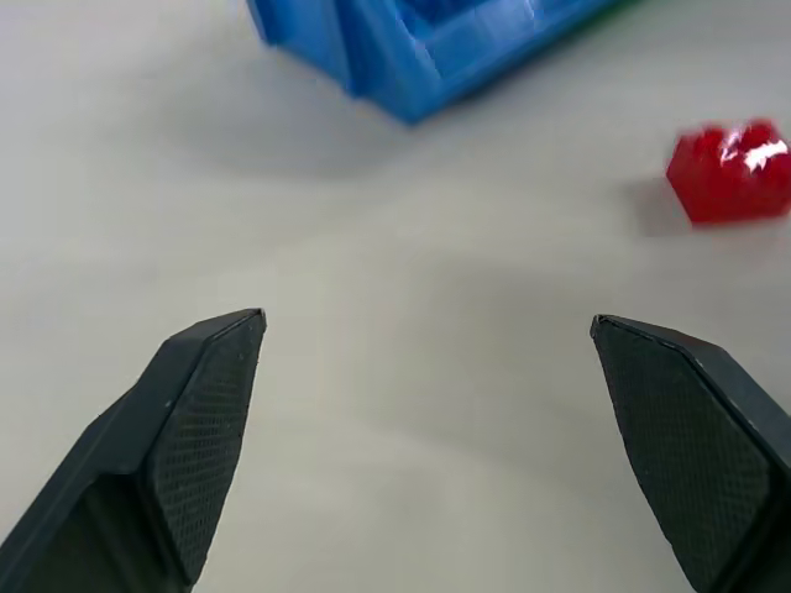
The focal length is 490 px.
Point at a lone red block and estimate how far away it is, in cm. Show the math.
Location: (731, 172)
Opposite edges: (724, 127), (734, 223)
Apparent size = sqrt((734 - 724)**2 + (223 - 127)**2) = 97 px
Actual size ~ 3.5 cm
Distance from the camera = focal length * actual size / apparent size = 490 * 3.5 / 97 = 17.7 cm
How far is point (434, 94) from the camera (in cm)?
20.4
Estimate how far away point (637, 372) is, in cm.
8.4
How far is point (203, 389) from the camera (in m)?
0.07
